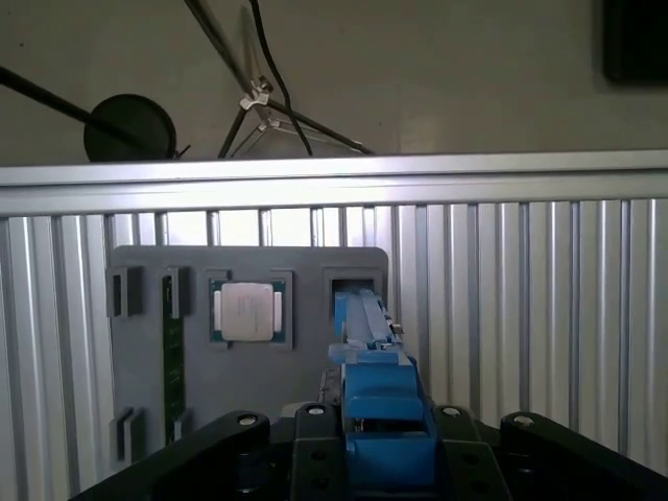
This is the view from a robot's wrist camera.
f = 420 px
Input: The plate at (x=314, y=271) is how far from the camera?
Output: ~12 inches
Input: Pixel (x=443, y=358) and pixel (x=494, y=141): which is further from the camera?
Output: pixel (x=494, y=141)
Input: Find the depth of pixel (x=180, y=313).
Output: ~11 inches
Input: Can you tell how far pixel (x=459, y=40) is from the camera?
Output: ~44 inches
